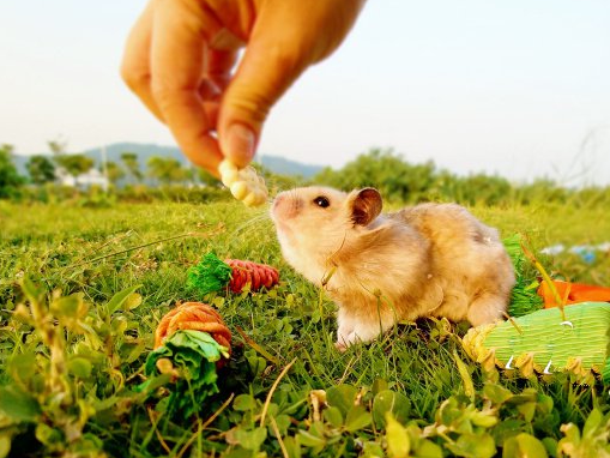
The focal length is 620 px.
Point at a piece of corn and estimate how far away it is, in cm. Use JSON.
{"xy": [243, 184], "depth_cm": 27.3}
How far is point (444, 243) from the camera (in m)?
0.393
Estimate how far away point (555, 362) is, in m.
0.296
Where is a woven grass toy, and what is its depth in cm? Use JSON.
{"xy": [568, 341], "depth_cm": 30.0}
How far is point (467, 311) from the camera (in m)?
0.388
